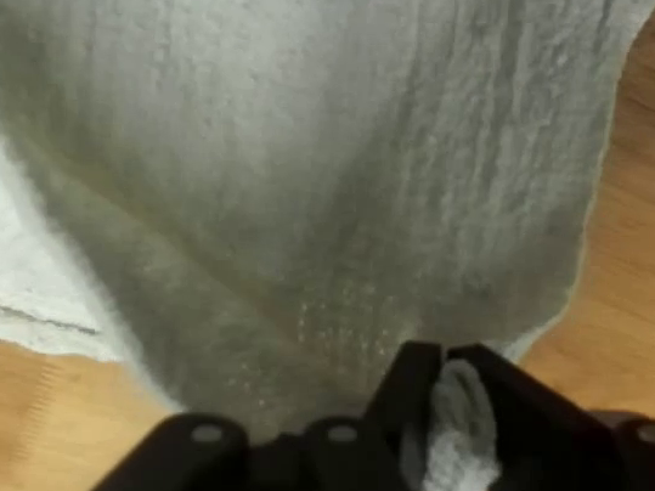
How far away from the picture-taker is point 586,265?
222 millimetres

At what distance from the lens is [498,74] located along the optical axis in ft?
0.565

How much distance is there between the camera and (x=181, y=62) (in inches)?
6.86

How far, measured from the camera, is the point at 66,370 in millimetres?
255

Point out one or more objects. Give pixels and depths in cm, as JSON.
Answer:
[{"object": "cloth", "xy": [292, 49], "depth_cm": 17.2}]

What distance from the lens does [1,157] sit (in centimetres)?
18.1

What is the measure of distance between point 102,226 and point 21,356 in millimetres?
92

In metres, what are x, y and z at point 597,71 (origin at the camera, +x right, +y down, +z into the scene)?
(0.051, -0.033, 0.173)

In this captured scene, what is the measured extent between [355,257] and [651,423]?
7.5cm

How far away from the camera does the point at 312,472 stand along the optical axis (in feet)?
0.373

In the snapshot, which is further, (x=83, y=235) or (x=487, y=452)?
(x=83, y=235)

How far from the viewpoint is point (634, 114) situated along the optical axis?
19.3cm

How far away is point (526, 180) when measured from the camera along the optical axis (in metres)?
0.183

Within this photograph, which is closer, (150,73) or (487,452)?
(487,452)

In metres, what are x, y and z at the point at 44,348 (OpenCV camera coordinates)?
(-0.079, 0.029, 0.244)

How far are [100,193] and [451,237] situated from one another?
74mm

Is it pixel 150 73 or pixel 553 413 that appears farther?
pixel 150 73
